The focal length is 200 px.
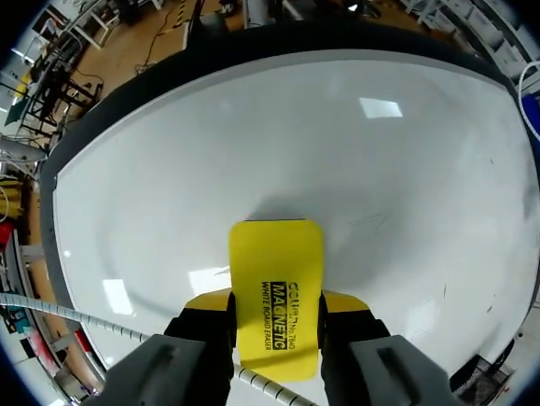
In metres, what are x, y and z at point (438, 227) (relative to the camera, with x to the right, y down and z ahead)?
(0.140, 0.019, 0.118)

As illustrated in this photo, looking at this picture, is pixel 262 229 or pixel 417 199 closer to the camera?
pixel 262 229

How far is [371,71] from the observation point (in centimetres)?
13.0

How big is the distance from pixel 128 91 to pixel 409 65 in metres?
0.30

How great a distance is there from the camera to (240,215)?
131 millimetres

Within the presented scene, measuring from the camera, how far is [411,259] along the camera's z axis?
11.9 cm

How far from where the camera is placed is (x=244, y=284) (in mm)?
91

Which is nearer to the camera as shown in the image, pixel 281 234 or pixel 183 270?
pixel 281 234

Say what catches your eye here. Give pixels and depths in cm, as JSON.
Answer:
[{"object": "eraser", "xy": [274, 269], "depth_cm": 9.2}, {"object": "white board", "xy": [394, 164], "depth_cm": 12.4}]

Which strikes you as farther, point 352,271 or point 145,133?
point 145,133

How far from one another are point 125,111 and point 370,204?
9.64 inches

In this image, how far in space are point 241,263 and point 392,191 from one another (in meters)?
0.11

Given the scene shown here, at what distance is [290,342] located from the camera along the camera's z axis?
85 mm

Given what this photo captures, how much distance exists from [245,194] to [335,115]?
0.09 metres

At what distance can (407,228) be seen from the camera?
121mm

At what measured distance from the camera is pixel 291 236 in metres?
0.09

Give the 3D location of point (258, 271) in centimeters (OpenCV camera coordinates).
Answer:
(-0.6, 3.3, 9.2)

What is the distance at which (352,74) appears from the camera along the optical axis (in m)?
0.13
